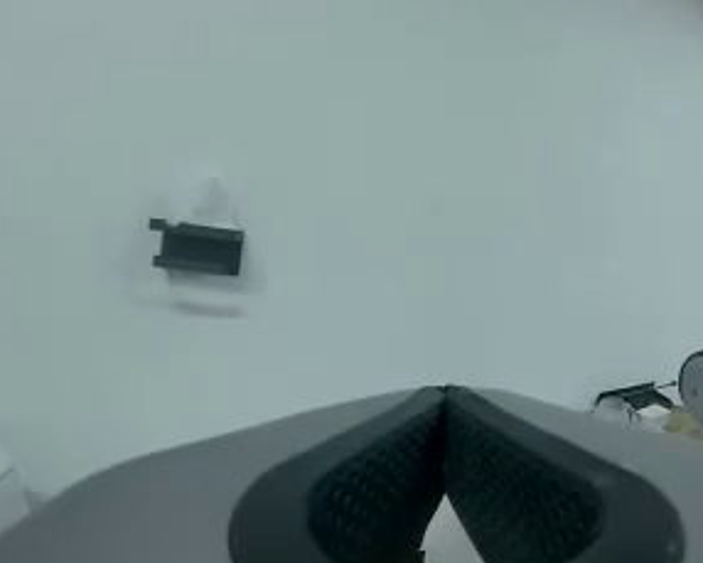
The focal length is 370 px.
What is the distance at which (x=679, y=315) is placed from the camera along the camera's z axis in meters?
1.005

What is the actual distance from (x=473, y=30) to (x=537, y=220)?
557mm

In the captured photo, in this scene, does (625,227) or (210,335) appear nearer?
(210,335)

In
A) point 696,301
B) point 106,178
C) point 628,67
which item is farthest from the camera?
point 696,301

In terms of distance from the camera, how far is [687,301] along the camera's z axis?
1.008m

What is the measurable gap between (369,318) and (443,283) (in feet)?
0.634

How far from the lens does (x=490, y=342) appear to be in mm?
904

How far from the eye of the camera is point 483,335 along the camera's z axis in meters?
0.900

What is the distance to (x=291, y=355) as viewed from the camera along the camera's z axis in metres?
0.846

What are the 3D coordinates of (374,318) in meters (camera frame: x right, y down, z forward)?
(0.052, 0.085, 0.860)

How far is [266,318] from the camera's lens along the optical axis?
0.831 m

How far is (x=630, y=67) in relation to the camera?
88.6cm

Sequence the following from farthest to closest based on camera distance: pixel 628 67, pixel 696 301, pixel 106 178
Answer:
pixel 696 301 > pixel 628 67 > pixel 106 178

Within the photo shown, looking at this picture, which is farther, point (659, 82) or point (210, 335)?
point (659, 82)

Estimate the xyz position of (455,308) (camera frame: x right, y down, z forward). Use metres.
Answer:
(0.250, 0.071, 0.883)

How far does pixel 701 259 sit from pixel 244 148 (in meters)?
1.576

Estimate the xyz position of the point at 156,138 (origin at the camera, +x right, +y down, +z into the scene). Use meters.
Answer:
(-0.439, -0.292, 0.758)

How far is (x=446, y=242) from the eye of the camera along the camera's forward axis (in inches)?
33.93

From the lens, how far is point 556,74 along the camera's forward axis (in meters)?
0.853

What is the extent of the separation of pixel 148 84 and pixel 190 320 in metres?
0.525

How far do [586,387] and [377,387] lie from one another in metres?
0.634

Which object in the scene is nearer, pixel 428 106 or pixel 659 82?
pixel 428 106

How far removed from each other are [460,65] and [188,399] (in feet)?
3.399
